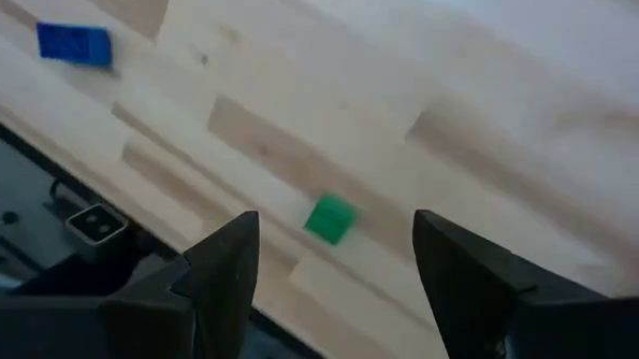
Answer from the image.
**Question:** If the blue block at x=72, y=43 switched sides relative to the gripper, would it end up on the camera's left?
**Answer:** No

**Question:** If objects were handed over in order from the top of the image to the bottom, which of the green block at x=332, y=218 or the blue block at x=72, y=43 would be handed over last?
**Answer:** The green block

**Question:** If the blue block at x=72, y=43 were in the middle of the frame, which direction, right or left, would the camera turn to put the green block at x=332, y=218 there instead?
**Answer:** Right

